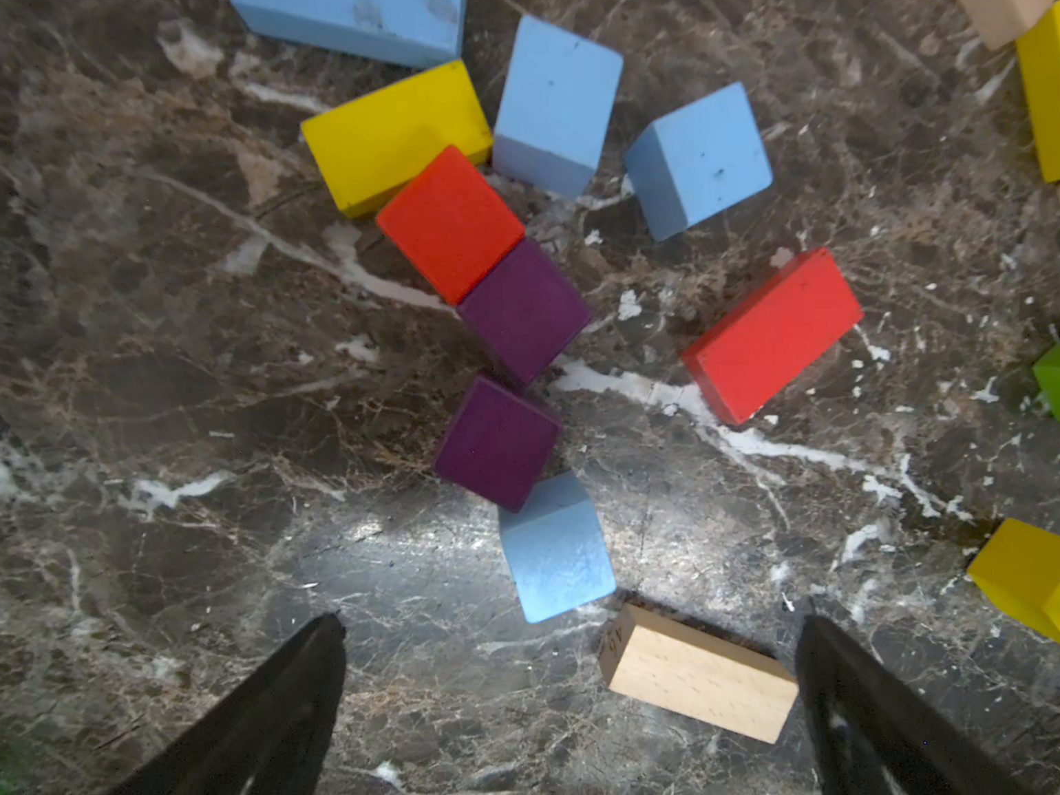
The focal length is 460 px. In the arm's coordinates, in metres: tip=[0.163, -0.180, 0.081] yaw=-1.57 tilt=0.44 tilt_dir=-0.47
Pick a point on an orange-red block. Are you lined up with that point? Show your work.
Orange-red block: at (800, 314)
Where the gripper would land: (538, 549)
Gap right in the picture ≈ 0.095 m
Gap up in the picture ≈ 0.066 m
Picture right, in the arm's axes = (cos(yaw), sin(yaw)) = (cos(-1.57), sin(-1.57)) = (0.001, -1.000)
Picture up, in the arm's axes = (-sin(yaw), cos(yaw)) = (1.000, 0.001)
Move = gap right * picture right + gap up * picture up = 0.095 * (0.001, -1.000) + 0.066 * (1.000, 0.001) = (0.066, -0.095) m
New position = tip + move = (0.163, -0.180) + (0.066, -0.095) = (0.229, -0.275) m
Distance to move = sqrt(0.066^2 + (-0.095)^2) = 0.116 m
Lined up (within 0.02 m)? 0.116 >= 0.02, so no
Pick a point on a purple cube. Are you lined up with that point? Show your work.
Purple cube: at (524, 308)
Where the gripper would land: (538, 549)
Gap right in the picture ≈ -0.003 m
Gap up in the picture ≈ 0.066 m
Picture right, in the arm's axes = (cos(yaw), sin(yaw)) = (cos(-1.57), sin(-1.57)) = (0.001, -1.000)
Picture up, in the arm's axes = (-sin(yaw), cos(yaw)) = (1.000, 0.001)
Move = gap right * picture right + gap up * picture up = -0.003 * (0.001, -1.000) + 0.066 * (1.000, 0.001) = (0.066, 0.003) m
New position = tip + move = (0.163, -0.180) + (0.066, 0.003) = (0.229, -0.177) m
Distance to move = sqrt(0.066^2 + 0.003^2) = 0.066 m
Lined up (within 0.02 m)? 0.066 >= 0.02, so no
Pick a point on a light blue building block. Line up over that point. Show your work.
Light blue building block: at (387, 16)
Where the gripper would land: (538, 549)
Gap right in the picture ≈ -0.039 m
Gap up in the picture ≈ 0.143 m
Picture right, in the arm's axes = (cos(yaw), sin(yaw)) = (cos(-1.57), sin(-1.57)) = (0.001, -1.000)
Picture up, in the arm's axes = (-sin(yaw), cos(yaw)) = (1.000, 0.001)
Move = gap right * picture right + gap up * picture up = -0.039 * (0.001, -1.000) + 0.143 * (1.000, 0.001) = (0.143, 0.039) m
New position = tip + move = (0.163, -0.180) + (0.143, 0.039) = (0.306, -0.141) m
Distance to move = sqrt(0.143^2 + 0.039^2) = 0.148 m
Lined up already (within 0.02 m)? 0.148 >= 0.02, so no
